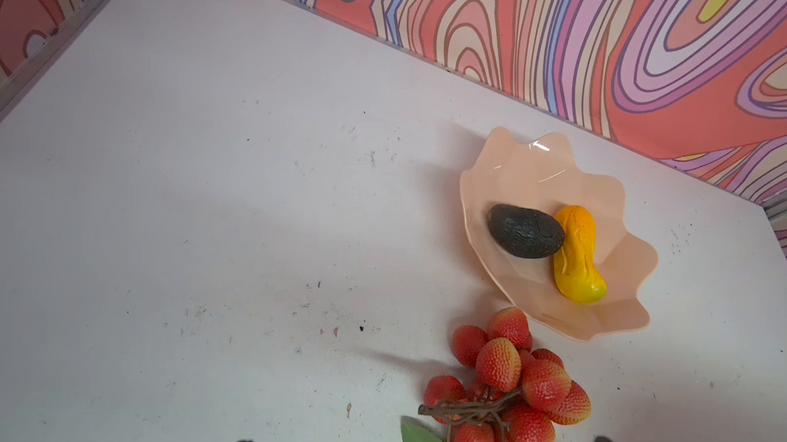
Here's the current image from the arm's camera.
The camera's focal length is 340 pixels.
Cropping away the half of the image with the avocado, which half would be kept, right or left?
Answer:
left
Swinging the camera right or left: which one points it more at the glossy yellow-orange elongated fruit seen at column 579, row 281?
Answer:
right
